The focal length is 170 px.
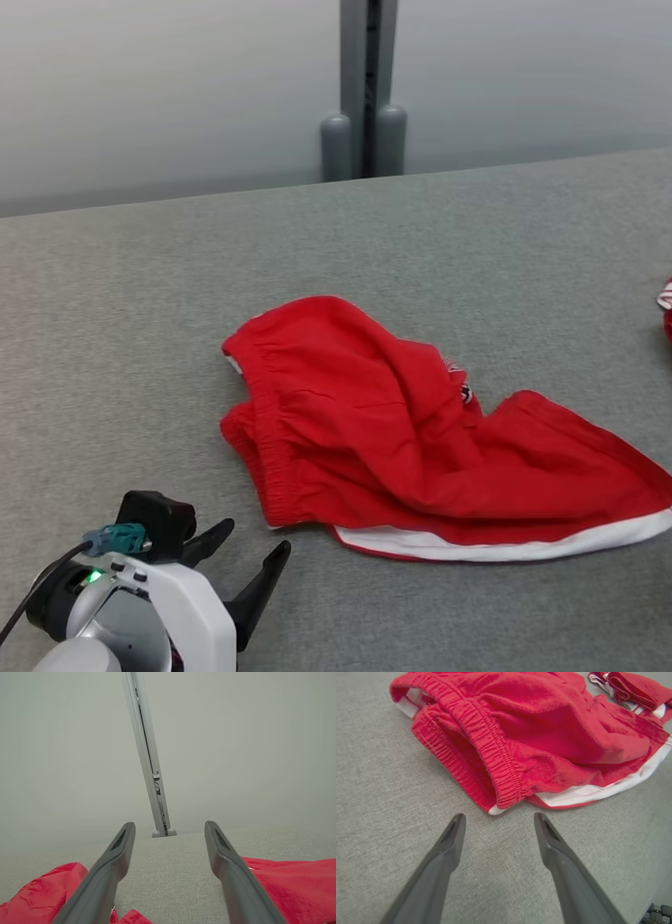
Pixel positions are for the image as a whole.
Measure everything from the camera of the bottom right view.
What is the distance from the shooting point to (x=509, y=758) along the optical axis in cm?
11.9

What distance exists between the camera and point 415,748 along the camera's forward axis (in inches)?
6.31

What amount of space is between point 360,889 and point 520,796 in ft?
0.382

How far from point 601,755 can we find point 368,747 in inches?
7.87

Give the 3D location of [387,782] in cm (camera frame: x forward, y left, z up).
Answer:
(13.6, 9.3, 1.2)

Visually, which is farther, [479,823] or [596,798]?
[596,798]

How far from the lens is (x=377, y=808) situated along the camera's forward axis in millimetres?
123

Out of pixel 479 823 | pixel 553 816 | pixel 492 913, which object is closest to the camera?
pixel 492 913

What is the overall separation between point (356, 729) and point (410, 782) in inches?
3.25

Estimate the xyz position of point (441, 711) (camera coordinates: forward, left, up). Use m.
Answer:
(0.119, 0.043, 0.060)

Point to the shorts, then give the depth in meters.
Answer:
(532,731), 0.127 meters

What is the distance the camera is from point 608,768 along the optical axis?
0.188 meters

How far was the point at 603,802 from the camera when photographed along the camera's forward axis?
0.190 meters

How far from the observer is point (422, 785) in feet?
0.463

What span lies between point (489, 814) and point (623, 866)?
136mm

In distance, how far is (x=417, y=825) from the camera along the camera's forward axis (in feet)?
0.409

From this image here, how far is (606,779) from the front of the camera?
18.5 cm

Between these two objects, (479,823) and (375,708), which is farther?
(375,708)
